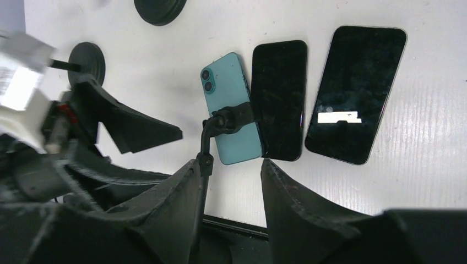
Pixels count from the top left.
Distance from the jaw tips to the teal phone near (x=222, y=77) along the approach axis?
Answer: ~189 mm
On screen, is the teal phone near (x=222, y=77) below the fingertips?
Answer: no
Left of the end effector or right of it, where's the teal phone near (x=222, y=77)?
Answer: left
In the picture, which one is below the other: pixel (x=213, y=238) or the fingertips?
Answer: pixel (x=213, y=238)
